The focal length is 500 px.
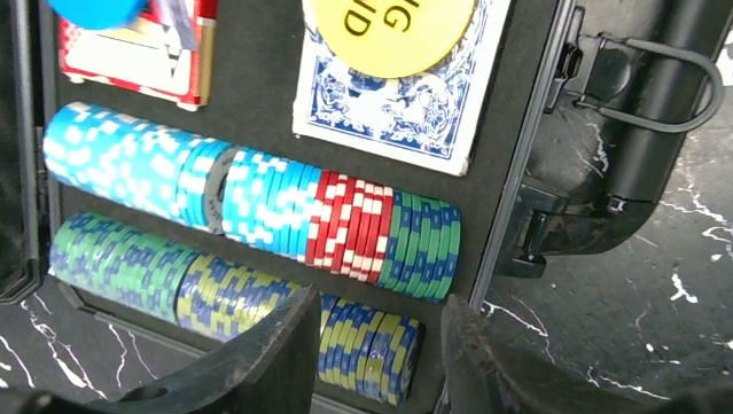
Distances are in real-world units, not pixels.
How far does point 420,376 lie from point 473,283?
5.1 centimetres

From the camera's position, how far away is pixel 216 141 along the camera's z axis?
204mm

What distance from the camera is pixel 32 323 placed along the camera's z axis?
1.149ft

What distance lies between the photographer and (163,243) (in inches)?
8.82

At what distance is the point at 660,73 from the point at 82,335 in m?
0.366

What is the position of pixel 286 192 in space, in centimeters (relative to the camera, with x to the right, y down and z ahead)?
(-3.0, -0.5, 18.7)

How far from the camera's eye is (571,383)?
0.075 meters

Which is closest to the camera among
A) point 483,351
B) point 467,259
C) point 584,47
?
point 483,351

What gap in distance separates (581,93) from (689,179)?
0.081 meters

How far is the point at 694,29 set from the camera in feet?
0.555

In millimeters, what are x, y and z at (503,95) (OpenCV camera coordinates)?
(46, -37, 167)

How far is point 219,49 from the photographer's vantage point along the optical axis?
0.195m

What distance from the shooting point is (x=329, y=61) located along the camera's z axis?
17.2 cm

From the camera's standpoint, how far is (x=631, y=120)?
17.8cm

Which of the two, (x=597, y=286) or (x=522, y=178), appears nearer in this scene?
(x=522, y=178)

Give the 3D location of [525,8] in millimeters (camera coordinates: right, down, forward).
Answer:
(51, -63, 158)

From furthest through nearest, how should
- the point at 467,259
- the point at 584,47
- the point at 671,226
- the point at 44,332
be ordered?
the point at 44,332
the point at 671,226
the point at 467,259
the point at 584,47

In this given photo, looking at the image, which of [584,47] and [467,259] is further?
[467,259]

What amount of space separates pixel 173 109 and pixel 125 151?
2.6 centimetres

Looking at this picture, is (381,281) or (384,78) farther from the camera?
(381,281)

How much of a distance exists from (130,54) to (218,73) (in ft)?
0.114

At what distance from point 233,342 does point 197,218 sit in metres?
0.113

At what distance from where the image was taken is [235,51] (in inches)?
7.60
